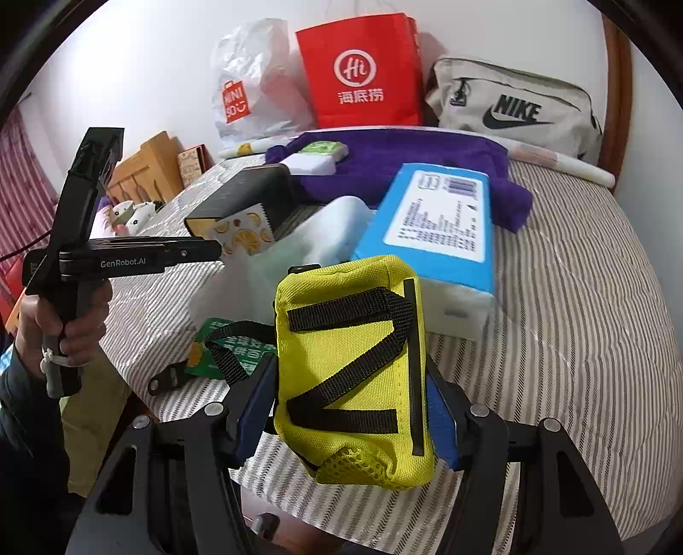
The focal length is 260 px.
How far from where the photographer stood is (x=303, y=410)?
0.103m

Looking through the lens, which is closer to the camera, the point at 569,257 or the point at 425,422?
the point at 425,422

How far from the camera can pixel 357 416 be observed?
99mm

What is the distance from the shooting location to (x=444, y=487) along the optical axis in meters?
0.114

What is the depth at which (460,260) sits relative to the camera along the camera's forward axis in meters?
0.143

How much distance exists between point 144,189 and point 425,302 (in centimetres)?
145.5

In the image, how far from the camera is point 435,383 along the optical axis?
0.090 metres

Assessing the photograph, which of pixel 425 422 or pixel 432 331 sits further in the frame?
pixel 432 331

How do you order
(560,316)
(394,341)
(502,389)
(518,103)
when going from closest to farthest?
(394,341)
(502,389)
(560,316)
(518,103)

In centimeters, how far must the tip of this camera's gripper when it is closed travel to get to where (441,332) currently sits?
8.0

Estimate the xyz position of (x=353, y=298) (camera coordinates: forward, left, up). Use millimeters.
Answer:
(115, -3, -3)

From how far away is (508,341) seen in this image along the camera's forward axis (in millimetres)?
165

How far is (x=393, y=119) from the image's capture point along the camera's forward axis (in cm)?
44.5

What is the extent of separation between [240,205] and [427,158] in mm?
292

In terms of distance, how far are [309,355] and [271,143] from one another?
54.1 centimetres

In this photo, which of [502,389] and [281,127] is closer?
[502,389]

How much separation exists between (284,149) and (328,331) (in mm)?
391

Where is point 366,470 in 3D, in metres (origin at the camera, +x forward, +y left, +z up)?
(0.086, -0.007, -0.071)

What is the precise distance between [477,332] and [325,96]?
548 millimetres

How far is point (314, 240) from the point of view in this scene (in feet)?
0.666

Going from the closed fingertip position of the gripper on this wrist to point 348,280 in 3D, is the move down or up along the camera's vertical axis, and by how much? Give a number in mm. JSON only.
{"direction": "up", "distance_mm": 41}

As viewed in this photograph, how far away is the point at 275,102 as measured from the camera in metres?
0.446

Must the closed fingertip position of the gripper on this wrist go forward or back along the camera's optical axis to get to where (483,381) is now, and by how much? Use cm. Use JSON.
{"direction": "forward", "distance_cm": 2.2}

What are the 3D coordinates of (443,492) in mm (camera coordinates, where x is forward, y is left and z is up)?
(112, -56, -118)

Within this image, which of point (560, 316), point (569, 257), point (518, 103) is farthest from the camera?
point (518, 103)

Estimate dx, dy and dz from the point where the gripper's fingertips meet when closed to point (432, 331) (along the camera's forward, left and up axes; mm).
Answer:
(49, -60, 7)
